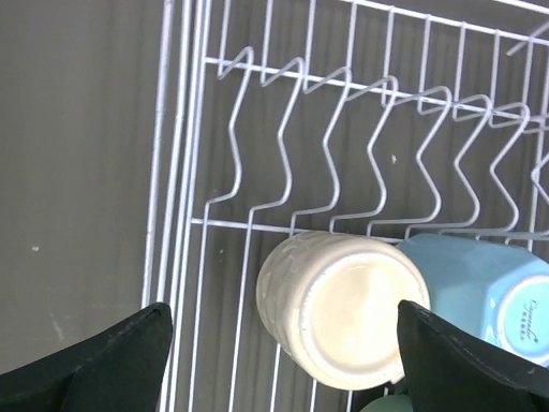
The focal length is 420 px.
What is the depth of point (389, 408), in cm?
30.7
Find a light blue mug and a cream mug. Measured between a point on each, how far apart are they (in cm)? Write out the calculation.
Light blue mug: pixel (494, 290), depth ≈ 21.1 cm
Cream mug: pixel (330, 290), depth ≈ 21.6 cm
Difference across the image ≈ 8.3 cm
Depth difference = 21.6 - 21.1 = 0.5 cm
Straight-line distance = sqrt(difference across the image^2 + depth difference^2) = sqrt(8.3^2 + 0.5^2) = 8.3 cm
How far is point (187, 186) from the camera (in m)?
0.30
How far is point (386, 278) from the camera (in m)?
0.22
